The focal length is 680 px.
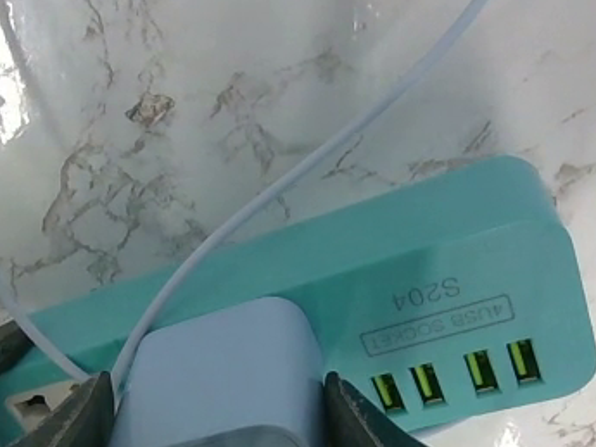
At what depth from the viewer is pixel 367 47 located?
0.624ft

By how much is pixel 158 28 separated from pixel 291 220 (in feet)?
0.220

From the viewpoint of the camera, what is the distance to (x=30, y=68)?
18.6 centimetres

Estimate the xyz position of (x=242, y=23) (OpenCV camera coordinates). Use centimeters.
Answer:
(-1.5, -5.3, 18.6)

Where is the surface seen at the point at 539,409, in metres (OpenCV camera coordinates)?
(0.086, 0.066, 0.243)

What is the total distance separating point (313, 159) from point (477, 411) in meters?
0.077

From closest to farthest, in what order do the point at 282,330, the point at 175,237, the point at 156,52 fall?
the point at 282,330, the point at 156,52, the point at 175,237

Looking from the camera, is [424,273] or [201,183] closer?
[424,273]

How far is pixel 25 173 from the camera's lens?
0.651ft

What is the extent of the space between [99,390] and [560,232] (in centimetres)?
9.9

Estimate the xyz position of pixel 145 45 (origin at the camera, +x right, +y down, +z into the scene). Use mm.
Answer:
(-41, -48, 186)

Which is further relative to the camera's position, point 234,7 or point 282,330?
point 234,7

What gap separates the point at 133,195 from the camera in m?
0.203

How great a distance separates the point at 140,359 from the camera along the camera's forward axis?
5.77 inches

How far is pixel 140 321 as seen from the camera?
0.530ft

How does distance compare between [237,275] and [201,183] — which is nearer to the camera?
[237,275]

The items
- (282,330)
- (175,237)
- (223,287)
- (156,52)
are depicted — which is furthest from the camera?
(175,237)

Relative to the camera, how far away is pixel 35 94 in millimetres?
189

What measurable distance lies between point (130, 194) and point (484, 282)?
0.107 meters

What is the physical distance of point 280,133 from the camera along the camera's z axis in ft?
0.650

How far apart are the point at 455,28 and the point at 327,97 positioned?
0.037 meters

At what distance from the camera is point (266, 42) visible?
0.616 feet

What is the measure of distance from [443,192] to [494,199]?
0.049ft
